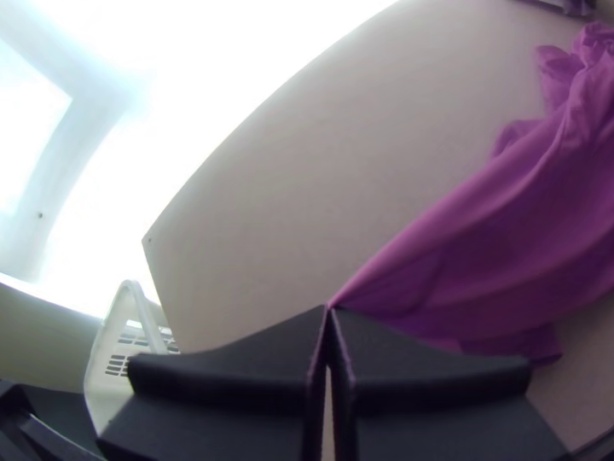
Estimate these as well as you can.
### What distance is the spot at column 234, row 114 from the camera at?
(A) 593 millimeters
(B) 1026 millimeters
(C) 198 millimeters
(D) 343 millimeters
(A) 593 millimeters

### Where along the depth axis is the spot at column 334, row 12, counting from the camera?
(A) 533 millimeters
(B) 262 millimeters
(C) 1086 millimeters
(A) 533 millimeters

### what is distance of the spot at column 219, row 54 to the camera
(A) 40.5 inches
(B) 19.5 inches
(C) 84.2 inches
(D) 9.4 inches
(B) 19.5 inches

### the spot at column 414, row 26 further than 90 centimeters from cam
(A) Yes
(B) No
(B) No

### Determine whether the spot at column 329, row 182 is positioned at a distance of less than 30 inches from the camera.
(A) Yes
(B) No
(A) Yes

